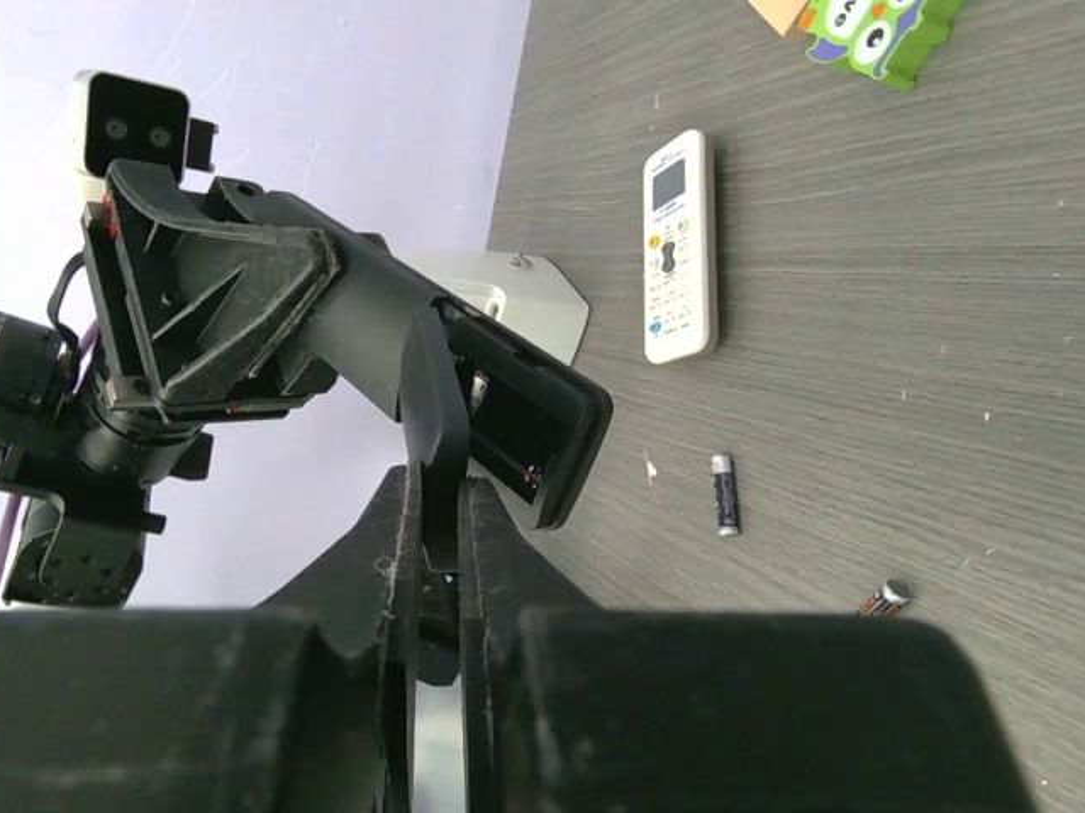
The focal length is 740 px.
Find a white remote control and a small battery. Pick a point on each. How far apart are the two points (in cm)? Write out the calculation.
White remote control: pixel (678, 229), depth ~ 41.3 cm
Small battery: pixel (724, 486), depth ~ 38.1 cm
Difference in the image plane ~ 14.3 cm
Depth difference = 41.3 - 38.1 = 3.2 cm
Straight-line distance = sqrt(difference in the image plane**2 + depth difference**2) = sqrt(14.3**2 + 3.2**2) = 14.7 cm
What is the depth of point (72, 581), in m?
0.355
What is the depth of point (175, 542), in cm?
75.0
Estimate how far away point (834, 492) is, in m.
0.327
